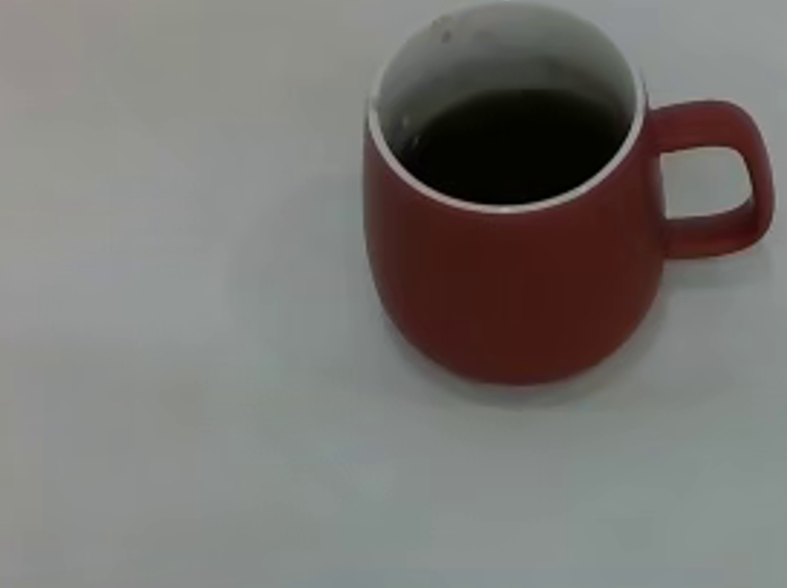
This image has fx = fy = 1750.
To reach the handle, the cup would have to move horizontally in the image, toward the right.
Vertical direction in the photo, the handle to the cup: down.
